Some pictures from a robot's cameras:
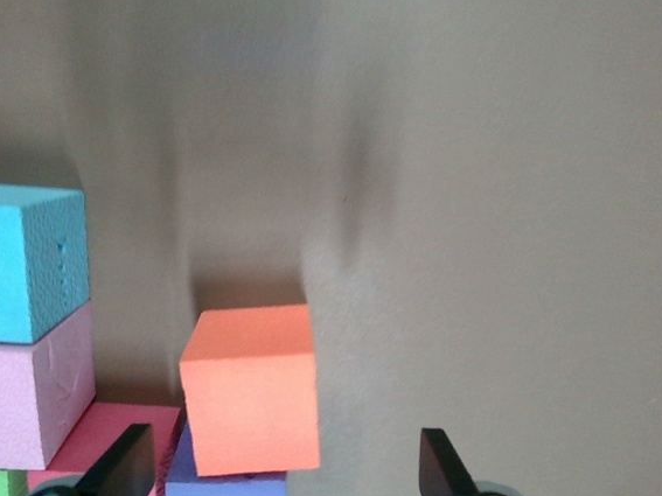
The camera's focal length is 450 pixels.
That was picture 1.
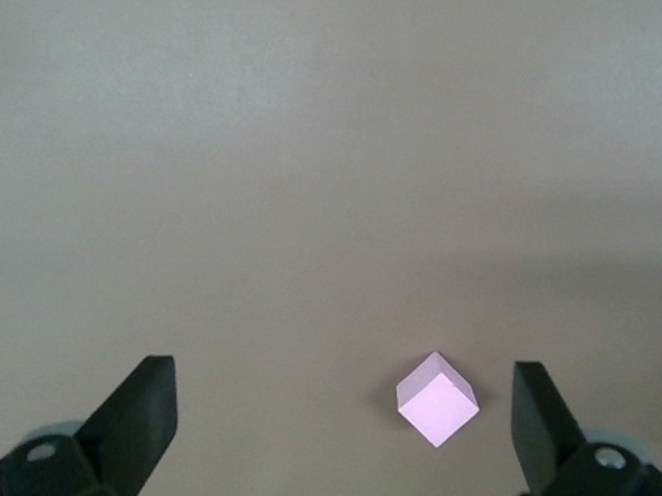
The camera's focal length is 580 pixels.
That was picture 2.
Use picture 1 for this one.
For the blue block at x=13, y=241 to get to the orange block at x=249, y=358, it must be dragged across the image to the right.
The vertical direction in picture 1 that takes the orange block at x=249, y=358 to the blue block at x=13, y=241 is up.
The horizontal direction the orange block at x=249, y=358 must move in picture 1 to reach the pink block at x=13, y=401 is left.
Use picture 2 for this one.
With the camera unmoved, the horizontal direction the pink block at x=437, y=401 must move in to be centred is left.
